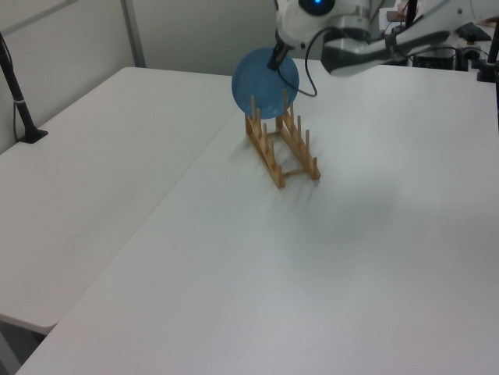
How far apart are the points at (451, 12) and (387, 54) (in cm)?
13.4
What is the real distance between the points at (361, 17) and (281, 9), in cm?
18.7
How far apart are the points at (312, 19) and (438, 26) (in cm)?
23.7
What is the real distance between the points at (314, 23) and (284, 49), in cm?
21.1
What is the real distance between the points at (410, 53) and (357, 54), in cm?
10.3
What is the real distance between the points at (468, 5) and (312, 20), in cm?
28.3
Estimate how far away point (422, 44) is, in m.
0.912
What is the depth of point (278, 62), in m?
1.179
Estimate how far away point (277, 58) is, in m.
1.175
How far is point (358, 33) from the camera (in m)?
0.982
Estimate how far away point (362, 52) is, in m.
0.972
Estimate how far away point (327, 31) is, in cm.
100.8
